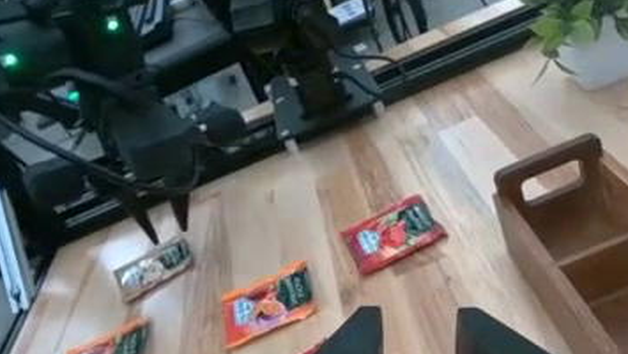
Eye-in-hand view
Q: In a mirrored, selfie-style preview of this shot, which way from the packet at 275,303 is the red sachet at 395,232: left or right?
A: left
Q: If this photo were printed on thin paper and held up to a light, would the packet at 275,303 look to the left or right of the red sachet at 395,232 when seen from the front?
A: left
